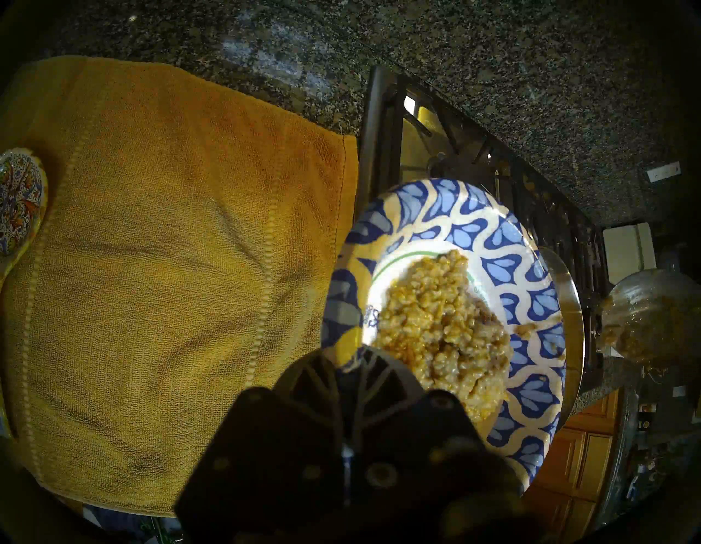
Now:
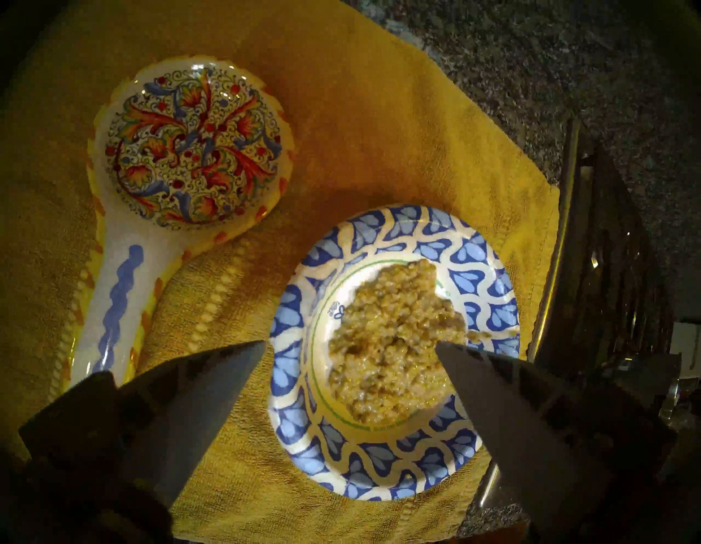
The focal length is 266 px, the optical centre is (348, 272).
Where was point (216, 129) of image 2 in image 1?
[15, 191]
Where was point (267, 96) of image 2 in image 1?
[33, 158]
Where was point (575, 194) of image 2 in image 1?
[381, 135]
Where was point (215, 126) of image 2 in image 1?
[15, 190]
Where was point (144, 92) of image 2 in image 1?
out of view
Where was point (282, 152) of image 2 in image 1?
[42, 189]
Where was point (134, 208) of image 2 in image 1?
out of view
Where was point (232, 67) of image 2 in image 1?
[18, 149]
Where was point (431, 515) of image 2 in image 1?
hidden
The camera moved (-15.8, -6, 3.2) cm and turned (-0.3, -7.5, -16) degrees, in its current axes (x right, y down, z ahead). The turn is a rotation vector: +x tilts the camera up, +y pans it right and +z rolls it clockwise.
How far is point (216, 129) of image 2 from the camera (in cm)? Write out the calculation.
Same point in image 1: (15, 191)
Lens distortion: too large to triangulate
Estimated depth ≈ 14.2 cm
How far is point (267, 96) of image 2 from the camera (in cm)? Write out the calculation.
Same point in image 1: (33, 158)
Lens distortion: too large to triangulate
Estimated depth ≈ 14.1 cm
